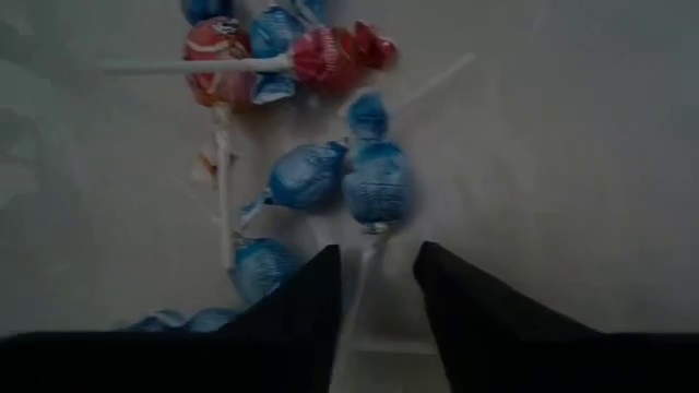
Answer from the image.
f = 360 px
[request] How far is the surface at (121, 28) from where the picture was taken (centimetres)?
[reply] 15.5 cm
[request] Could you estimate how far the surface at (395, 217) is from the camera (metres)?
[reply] 0.104 m
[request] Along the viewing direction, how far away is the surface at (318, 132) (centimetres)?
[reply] 12.2 cm
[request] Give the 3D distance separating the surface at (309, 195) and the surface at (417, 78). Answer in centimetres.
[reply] 5.2 cm
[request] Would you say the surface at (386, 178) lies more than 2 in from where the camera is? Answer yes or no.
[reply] Yes
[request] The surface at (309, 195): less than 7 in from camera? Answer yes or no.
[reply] Yes
